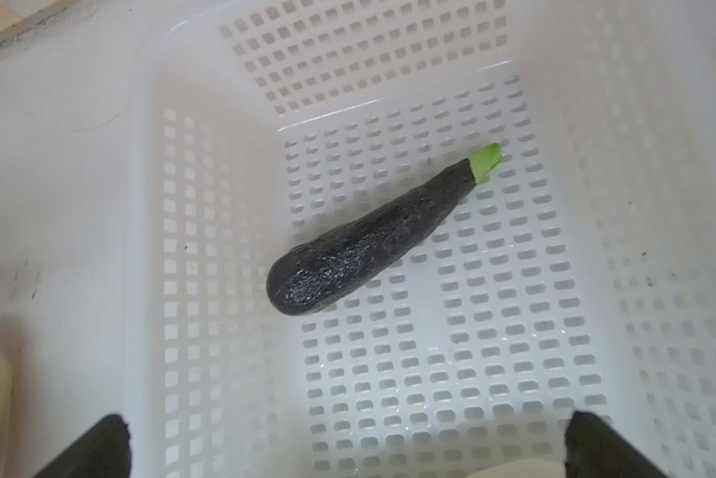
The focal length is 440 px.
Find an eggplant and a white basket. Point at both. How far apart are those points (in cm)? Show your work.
Eggplant: pixel (327, 267), depth ≈ 25.5 cm
White basket: pixel (604, 288), depth ≈ 23.9 cm
Gap across the image ≈ 15.1 cm
Depth gap = 25.5 − 23.9 = 1.6 cm
Straight-line distance = √(gap across the image² + depth gap²) = √(15.1² + 1.6²) = 15.2 cm
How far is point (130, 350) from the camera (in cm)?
20.9
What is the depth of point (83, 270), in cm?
36.7
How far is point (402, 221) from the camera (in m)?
0.257
